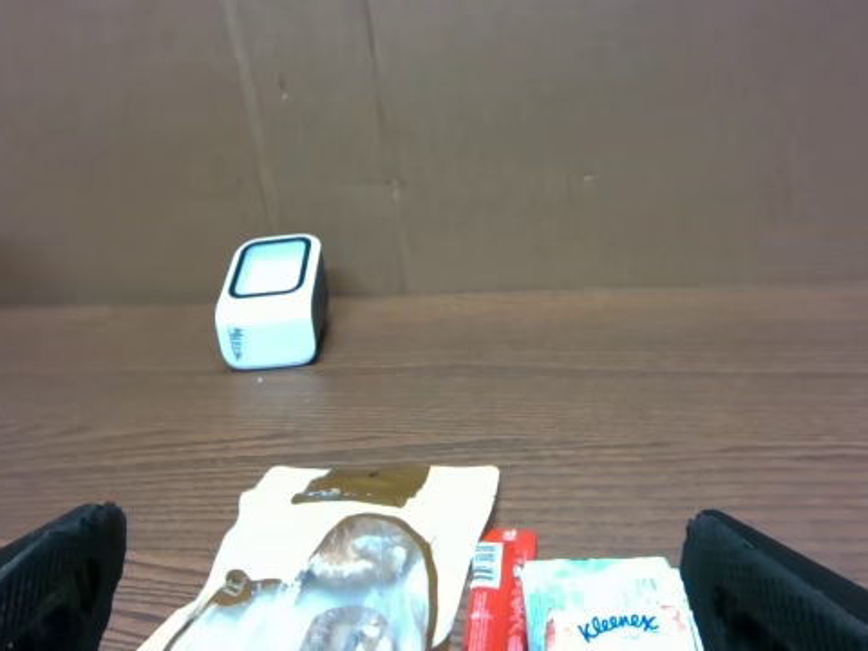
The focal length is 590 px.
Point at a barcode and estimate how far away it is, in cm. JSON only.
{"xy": [489, 550], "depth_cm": 30.8}
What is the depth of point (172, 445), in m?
0.450
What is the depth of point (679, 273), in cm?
59.0
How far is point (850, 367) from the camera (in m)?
0.427
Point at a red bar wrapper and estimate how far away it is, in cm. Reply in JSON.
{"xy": [496, 621], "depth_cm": 27.0}
